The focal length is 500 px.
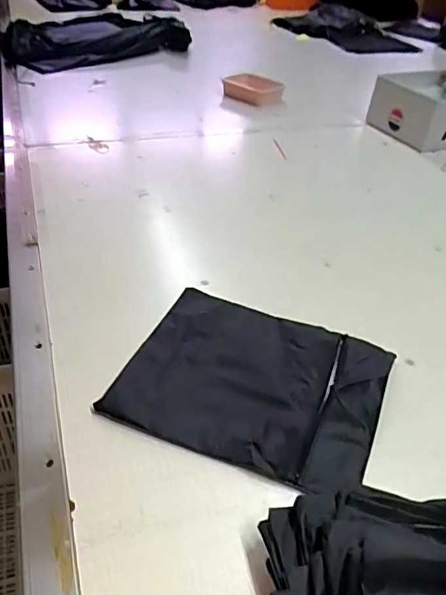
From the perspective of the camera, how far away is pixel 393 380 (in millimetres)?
649

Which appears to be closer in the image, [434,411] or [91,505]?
[91,505]

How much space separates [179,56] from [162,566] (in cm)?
199.2

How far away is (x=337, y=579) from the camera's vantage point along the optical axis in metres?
0.409

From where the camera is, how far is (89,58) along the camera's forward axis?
1629 mm

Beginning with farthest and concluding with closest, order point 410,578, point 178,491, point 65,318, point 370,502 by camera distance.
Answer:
point 65,318
point 178,491
point 370,502
point 410,578

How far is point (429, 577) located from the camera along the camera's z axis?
41.1 centimetres

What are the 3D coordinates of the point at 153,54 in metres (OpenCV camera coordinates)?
(-0.265, -0.911, 1.942)

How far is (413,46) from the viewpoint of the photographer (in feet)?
8.034

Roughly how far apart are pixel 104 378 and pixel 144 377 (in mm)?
51

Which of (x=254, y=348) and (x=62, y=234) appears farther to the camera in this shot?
(x=62, y=234)

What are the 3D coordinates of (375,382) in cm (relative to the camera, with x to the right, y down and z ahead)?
(18.9, 10.7, 63.4)

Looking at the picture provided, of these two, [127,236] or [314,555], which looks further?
[127,236]

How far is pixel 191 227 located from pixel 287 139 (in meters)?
0.461

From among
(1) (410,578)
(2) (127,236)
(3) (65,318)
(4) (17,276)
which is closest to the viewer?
(1) (410,578)

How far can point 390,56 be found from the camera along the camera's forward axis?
2.397m

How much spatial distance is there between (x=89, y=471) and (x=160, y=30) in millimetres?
1903

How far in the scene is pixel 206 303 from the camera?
75.6cm

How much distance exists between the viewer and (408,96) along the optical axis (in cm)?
139.4

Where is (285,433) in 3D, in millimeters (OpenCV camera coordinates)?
(71, 155, 564)

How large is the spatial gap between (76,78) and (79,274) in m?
1.003

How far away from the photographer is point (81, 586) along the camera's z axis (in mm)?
431

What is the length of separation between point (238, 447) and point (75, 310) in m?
0.457
